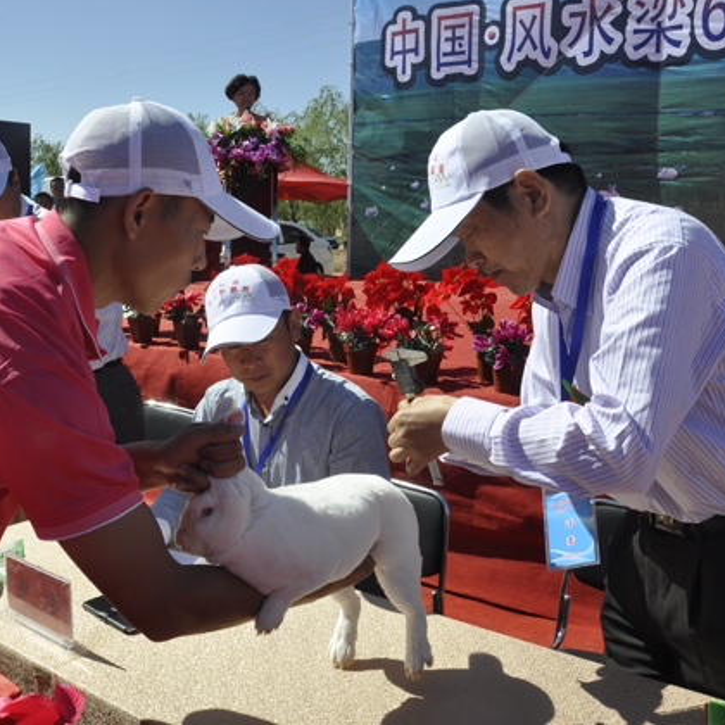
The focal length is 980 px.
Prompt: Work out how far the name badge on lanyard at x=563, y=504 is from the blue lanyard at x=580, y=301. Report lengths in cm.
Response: 41 centimeters.

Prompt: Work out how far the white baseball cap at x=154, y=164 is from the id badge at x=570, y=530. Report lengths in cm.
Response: 89 centimeters.

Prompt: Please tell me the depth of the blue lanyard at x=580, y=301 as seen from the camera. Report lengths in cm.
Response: 135 centimeters.

